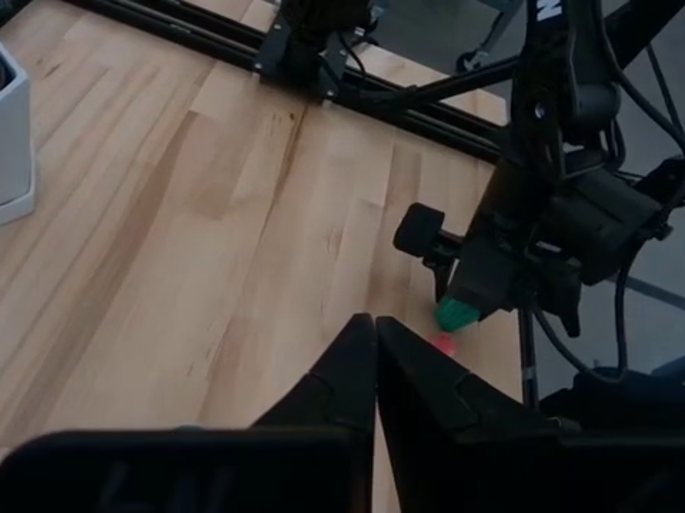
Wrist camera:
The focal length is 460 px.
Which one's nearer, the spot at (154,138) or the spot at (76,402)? The spot at (76,402)
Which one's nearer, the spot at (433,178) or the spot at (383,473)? The spot at (383,473)
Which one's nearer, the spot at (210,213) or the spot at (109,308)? The spot at (109,308)
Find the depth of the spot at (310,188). 23.3 in
